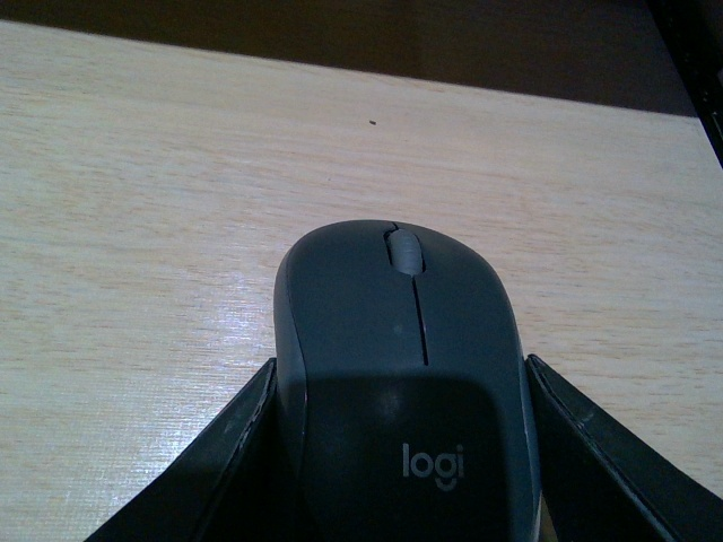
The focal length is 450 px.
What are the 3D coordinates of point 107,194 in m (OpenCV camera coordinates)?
(-0.074, -0.024, 0.129)

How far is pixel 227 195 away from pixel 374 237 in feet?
0.181

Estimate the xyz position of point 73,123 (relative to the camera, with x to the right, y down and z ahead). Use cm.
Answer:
(-9.0, -4.8, 14.0)

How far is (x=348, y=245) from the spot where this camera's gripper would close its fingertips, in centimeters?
3.2

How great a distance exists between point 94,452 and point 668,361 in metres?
0.153

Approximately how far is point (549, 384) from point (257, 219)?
9.0cm

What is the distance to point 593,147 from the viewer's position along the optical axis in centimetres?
17.1

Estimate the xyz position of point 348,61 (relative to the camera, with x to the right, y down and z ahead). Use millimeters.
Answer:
(-5, -83, 173)

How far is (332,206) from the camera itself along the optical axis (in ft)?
0.458

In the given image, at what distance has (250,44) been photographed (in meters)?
0.169

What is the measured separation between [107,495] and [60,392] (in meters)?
0.026

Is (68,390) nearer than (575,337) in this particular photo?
Yes

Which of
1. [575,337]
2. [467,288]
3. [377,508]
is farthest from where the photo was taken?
[575,337]

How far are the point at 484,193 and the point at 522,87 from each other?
0.061m

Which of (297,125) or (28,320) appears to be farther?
(297,125)

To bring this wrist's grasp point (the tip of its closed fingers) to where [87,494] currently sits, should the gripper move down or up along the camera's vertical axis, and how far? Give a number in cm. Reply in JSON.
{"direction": "down", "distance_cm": 2.4}

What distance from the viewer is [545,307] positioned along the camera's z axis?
0.438ft

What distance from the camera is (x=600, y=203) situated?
15.8cm

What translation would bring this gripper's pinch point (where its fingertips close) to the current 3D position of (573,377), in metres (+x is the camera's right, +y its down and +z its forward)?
(0.051, 0.006, 0.024)

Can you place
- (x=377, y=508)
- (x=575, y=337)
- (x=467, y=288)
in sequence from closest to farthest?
(x=377, y=508)
(x=467, y=288)
(x=575, y=337)

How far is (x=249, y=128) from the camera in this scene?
0.150 metres

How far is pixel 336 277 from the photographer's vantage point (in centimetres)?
9.6

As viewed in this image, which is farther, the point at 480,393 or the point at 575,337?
the point at 575,337

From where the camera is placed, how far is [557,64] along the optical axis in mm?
192

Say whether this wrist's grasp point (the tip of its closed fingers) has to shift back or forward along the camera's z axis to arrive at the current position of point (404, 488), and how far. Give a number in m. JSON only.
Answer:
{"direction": "back", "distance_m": 0.028}

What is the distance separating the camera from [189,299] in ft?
0.388

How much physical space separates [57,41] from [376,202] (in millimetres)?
127
